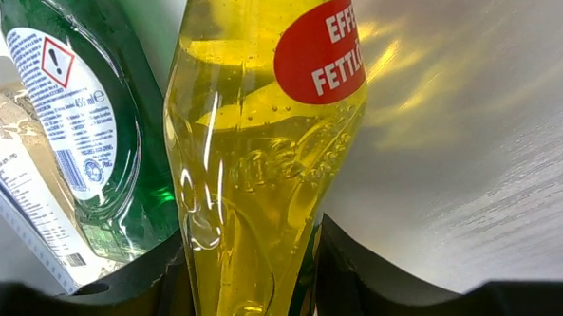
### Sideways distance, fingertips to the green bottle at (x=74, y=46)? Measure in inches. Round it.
Estimate: 3 in left.

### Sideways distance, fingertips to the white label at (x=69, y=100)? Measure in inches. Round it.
Estimate: 3 in left.

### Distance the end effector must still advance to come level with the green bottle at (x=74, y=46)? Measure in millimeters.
Something like 53 mm.

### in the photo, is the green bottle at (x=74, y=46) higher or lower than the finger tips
The green bottle at (x=74, y=46) is higher in the photo.

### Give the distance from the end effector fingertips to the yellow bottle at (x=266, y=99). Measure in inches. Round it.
3 in from the fingertips.

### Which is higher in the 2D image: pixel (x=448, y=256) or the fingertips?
In the 2D image, the fingertips appear higher than pixel (x=448, y=256).

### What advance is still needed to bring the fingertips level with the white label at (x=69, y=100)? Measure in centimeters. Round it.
Approximately 5 cm.

